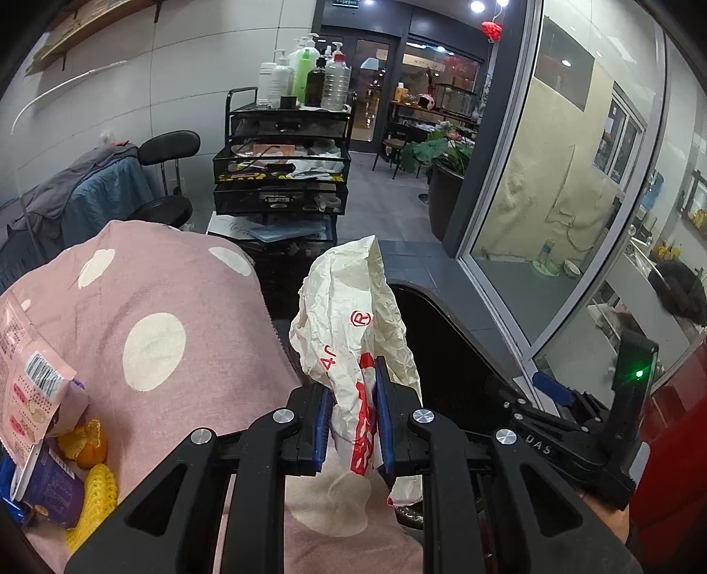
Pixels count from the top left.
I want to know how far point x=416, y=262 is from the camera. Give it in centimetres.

Maybe 160.7 cm.

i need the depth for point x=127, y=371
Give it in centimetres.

Around 15.8 cm.

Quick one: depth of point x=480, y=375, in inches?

Its depth is about 12.3 in.

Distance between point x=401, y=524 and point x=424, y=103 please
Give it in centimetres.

approx 439.7 cm

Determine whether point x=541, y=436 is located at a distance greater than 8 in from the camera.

nope

